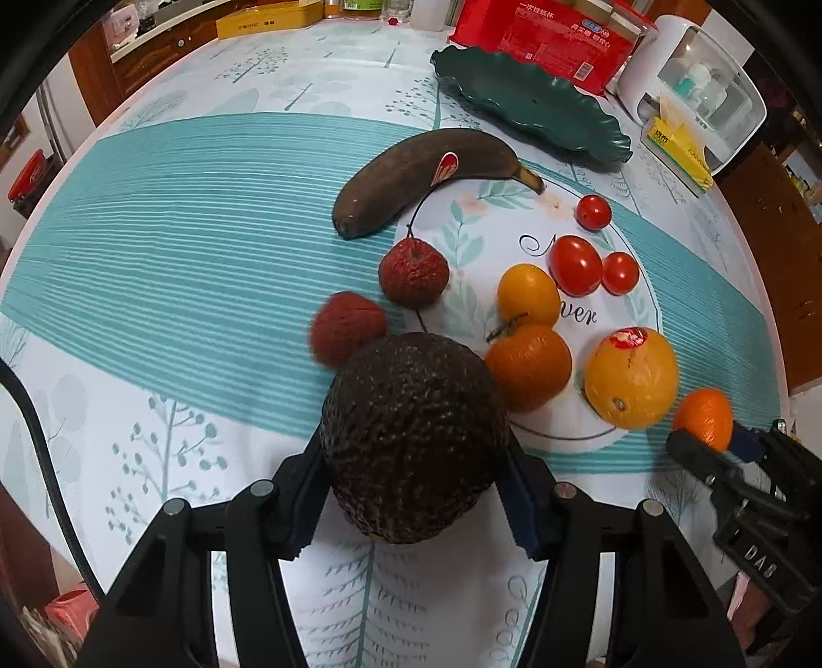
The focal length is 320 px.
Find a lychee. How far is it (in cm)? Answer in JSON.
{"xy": [347, 334], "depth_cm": 10.8}
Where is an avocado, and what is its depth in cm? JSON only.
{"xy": [414, 437], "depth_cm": 7.3}
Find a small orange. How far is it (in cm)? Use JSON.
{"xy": [529, 367], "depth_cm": 11.5}
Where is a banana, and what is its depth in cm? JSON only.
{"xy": [427, 177], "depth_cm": 15.7}
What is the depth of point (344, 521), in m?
0.12
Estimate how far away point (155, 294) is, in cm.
13.1
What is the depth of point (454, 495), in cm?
7.9
